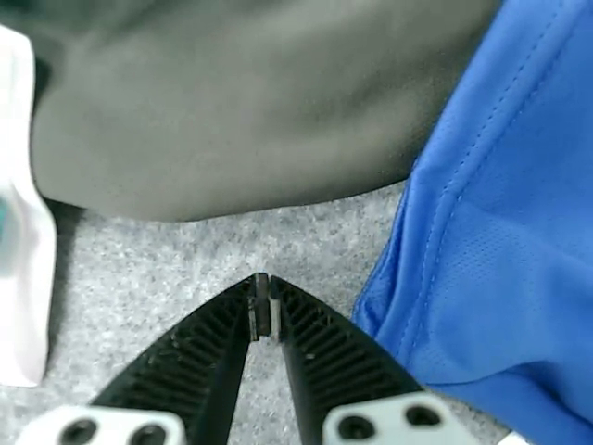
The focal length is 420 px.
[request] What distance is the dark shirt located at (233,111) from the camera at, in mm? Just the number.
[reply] 126
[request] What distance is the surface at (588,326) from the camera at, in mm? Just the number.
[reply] 131
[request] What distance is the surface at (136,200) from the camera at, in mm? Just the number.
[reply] 128
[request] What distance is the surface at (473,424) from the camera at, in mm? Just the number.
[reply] 136
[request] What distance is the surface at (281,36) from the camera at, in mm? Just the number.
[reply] 123
